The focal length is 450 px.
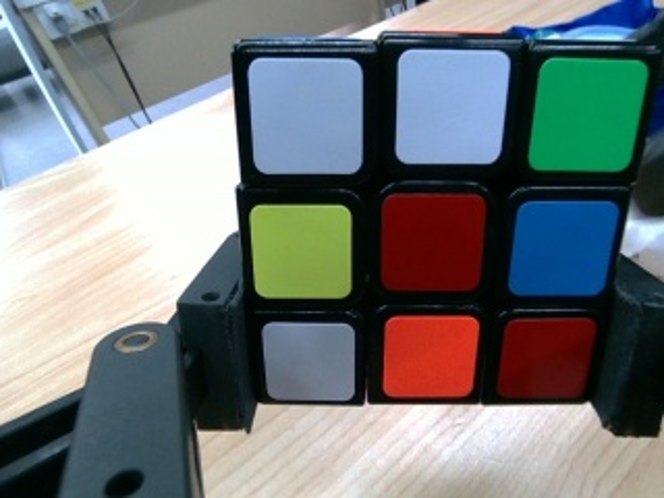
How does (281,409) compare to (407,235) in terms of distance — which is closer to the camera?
(407,235)

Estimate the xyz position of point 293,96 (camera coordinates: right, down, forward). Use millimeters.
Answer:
(-6, -23, 69)

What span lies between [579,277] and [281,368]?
0.06 m

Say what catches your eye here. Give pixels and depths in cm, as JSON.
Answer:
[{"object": "cube", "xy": [436, 223], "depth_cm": 7.3}]

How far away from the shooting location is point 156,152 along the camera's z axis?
396 millimetres

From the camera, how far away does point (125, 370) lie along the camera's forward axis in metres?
0.07

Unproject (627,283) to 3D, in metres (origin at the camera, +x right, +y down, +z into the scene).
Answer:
(0.052, 0.006, 0.075)

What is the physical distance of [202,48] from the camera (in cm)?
148.2

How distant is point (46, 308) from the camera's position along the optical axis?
26.4 centimetres

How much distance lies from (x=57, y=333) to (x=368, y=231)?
23.3 cm

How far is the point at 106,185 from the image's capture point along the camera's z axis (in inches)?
14.47

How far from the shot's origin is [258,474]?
16.2 cm

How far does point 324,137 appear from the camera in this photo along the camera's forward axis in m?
0.07

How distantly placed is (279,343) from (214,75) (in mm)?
1624

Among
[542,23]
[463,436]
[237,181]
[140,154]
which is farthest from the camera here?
[542,23]

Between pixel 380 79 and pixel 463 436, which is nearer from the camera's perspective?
pixel 380 79

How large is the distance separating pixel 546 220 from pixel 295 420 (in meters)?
0.14

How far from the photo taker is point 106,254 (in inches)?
11.50
